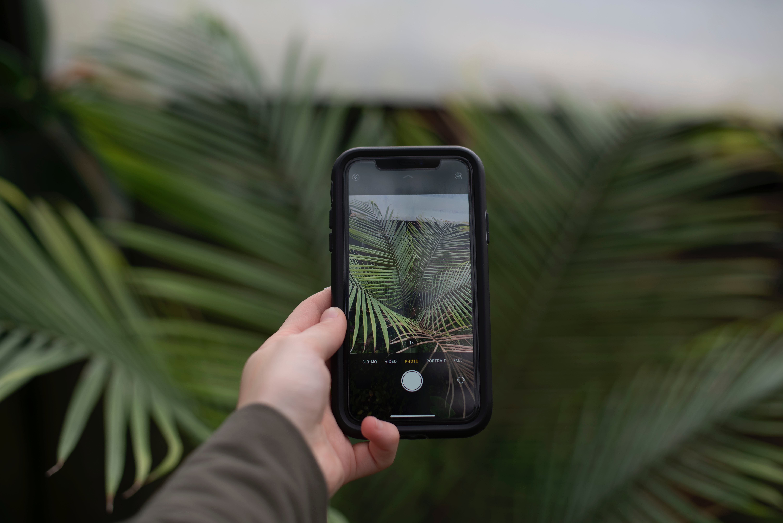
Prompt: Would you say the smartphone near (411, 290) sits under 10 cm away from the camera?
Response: nope

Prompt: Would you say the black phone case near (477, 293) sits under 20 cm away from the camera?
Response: nope

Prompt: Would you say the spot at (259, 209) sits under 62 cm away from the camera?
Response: yep

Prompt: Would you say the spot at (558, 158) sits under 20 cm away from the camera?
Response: nope

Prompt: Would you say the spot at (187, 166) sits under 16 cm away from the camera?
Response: nope

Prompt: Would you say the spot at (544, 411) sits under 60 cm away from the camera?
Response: yep

